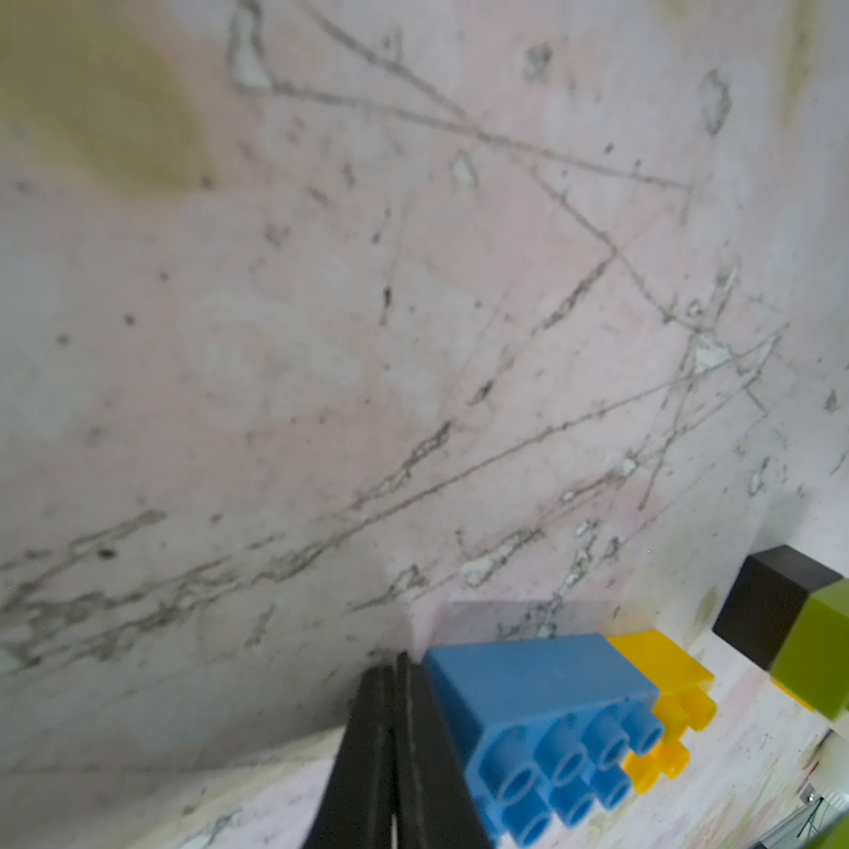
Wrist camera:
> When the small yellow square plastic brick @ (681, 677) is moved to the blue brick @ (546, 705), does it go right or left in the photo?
left
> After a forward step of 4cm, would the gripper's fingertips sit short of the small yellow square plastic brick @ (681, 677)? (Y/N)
N
